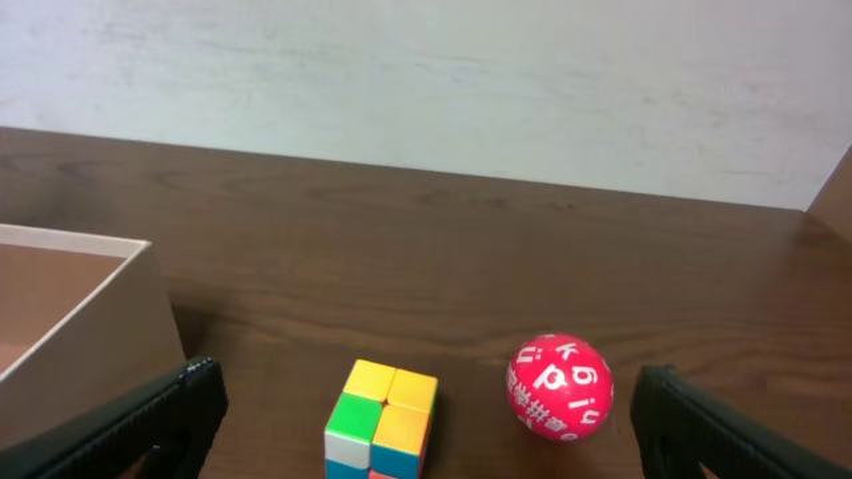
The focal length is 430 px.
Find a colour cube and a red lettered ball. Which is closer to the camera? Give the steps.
Colour cube: at (377, 430), depth: about 21.2 cm
Red lettered ball: at (561, 387), depth: about 24.1 cm
Compare the depths: 21.2 < 24.1
Closer: colour cube
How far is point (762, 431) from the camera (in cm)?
6.4
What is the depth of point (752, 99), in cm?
54.5
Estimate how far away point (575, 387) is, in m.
0.240
